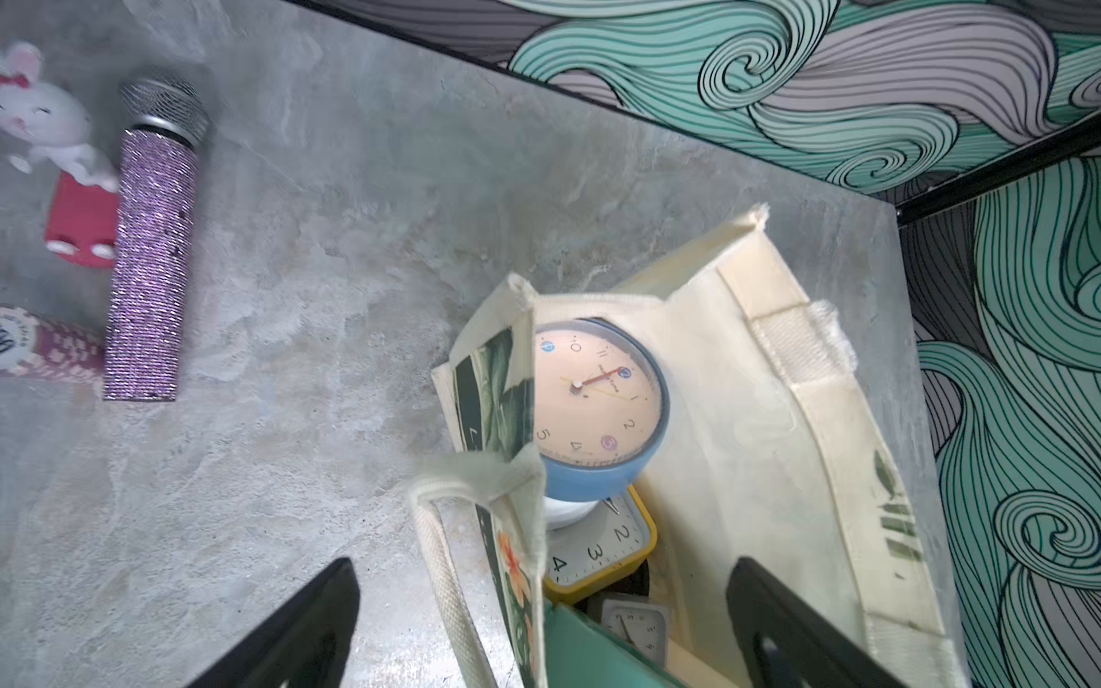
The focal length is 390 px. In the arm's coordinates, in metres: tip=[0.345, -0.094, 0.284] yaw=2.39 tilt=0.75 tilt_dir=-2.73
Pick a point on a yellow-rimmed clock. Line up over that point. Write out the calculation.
Yellow-rimmed clock: pixel (602, 547)
Going straight down, the gripper lands at: (438, 473)
Error right in the image ≈ 0.112 m
Error up in the image ≈ -0.046 m
Image right, in the arm's axes = (cos(yaw), sin(yaw)) = (cos(2.39), sin(2.39)) = (-0.731, 0.683)
Image up, in the arm's axes = (-sin(yaw), cos(yaw)) = (-0.683, -0.731)
Move = error right × image right + error up × image up = 0.112 × (-0.731, 0.683) + (-0.046) × (-0.683, -0.731) = (-0.050, 0.110) m
New position = tip + move = (0.345, -0.094) + (-0.050, 0.110) = (0.295, 0.016) m
Distance to move = √((-0.050)² + 0.110²) = 0.121 m
Lined up before moving (within 0.02 m)? 0.121 ≥ 0.02, so no
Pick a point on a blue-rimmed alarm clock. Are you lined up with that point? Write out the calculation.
Blue-rimmed alarm clock: pixel (596, 399)
Going straight down, the gripper lands at: (438, 473)
Error right in the image ≈ 0.082 m
Error up in the image ≈ 0.052 m
Image right, in the arm's axes = (cos(yaw), sin(yaw)) = (cos(2.39), sin(2.39)) = (-0.731, 0.683)
Image up, in the arm's axes = (-sin(yaw), cos(yaw)) = (-0.683, -0.731)
Move = error right × image right + error up × image up = 0.082 × (-0.731, 0.683) + 0.052 × (-0.683, -0.731) = (-0.095, 0.018) m
New position = tip + move = (0.345, -0.094) + (-0.095, 0.018) = (0.250, -0.076) m
Distance to move = √((-0.095)² + 0.018²) = 0.097 m
Lined up (within 0.02 m)? 0.097 ≥ 0.02, so no
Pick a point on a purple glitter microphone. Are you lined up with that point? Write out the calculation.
Purple glitter microphone: pixel (148, 262)
Going straight down, the gripper lands at: (438, 473)
Error right in the image ≈ -0.216 m
Error up in the image ≈ 0.147 m
Image right, in the arm's axes = (cos(yaw), sin(yaw)) = (cos(2.39), sin(2.39)) = (-0.731, 0.683)
Image up, in the arm's axes = (-sin(yaw), cos(yaw)) = (-0.683, -0.731)
Move = error right × image right + error up × image up = -0.216 × (-0.731, 0.683) + 0.147 × (-0.683, -0.731) = (0.057, -0.255) m
New position = tip + move = (0.345, -0.094) + (0.057, -0.255) = (0.402, -0.349) m
Distance to move = √(0.057² + (-0.255)²) = 0.261 m
Lined up (within 0.02 m)? 0.261 ≥ 0.02, so no
